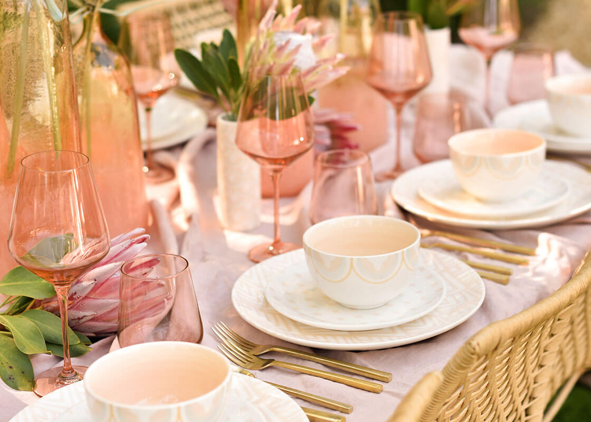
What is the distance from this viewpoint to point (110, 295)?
0.64 m

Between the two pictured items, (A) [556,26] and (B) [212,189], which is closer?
(B) [212,189]

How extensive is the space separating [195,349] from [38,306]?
0.81 feet

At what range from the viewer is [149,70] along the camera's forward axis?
1.11 metres

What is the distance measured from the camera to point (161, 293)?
56cm

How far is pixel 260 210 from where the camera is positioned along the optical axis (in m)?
1.00

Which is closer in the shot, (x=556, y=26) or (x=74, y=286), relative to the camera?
(x=74, y=286)

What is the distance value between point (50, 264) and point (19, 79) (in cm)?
20

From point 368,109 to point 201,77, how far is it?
1.36ft

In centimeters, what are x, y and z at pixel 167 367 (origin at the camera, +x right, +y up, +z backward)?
(-9, -11, -47)

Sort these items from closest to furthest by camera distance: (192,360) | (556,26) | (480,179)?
1. (192,360)
2. (480,179)
3. (556,26)

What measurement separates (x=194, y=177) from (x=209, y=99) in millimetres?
335

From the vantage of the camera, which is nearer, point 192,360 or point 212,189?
point 192,360

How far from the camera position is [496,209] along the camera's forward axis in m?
0.91

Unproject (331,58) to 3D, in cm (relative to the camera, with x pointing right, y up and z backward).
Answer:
(5, 21, -90)

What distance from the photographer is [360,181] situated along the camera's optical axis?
846 millimetres

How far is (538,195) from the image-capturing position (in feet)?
3.09

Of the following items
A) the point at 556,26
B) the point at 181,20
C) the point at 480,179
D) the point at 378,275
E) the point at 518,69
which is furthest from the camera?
the point at 556,26

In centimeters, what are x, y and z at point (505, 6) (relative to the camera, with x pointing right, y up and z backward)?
(44, 43, -139)

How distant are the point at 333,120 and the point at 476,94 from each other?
0.51 metres

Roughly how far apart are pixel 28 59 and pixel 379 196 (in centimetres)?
58

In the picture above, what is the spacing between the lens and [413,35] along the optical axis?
3.59ft

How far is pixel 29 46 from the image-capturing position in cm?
62
